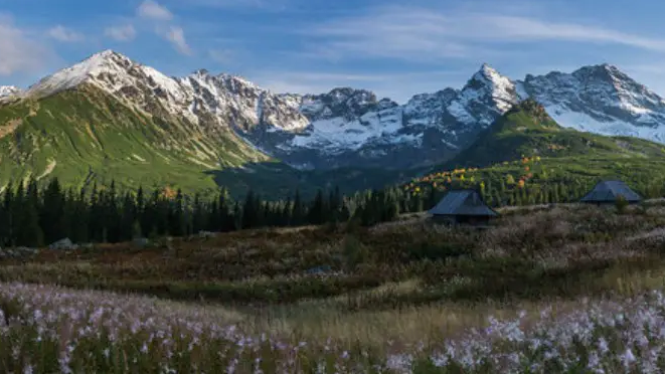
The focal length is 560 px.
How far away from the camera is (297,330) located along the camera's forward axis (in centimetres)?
1049

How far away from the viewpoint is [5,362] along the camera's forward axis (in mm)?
6134

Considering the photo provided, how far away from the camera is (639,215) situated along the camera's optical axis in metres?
48.9

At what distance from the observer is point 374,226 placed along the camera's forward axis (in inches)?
2968

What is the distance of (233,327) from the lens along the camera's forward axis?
30.5ft

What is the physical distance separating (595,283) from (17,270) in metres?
33.5

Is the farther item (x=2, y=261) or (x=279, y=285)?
(x=2, y=261)

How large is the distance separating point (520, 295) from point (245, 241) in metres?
46.5

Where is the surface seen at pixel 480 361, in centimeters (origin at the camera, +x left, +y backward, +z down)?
(-146, -543, 172)

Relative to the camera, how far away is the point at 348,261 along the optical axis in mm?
39405

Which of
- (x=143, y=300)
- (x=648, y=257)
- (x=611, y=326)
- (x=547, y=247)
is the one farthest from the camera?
(x=547, y=247)

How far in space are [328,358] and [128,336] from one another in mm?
2806

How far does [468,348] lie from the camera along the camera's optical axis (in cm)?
575

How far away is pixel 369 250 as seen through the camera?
44.2 metres

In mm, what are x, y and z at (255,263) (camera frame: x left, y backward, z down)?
(5707, -43065, 5797)

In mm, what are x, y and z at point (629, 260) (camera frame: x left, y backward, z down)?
(-11450, -20633, 2873)

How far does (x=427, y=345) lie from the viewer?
7.08m

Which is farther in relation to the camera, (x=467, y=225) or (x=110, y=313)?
(x=467, y=225)

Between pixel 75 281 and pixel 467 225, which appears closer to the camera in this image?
pixel 75 281

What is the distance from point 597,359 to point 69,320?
6.93 m

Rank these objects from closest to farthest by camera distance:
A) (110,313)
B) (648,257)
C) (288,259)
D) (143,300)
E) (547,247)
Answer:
(110,313) → (143,300) → (648,257) → (547,247) → (288,259)

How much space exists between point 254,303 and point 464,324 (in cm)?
1713

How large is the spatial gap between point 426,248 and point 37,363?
37696mm
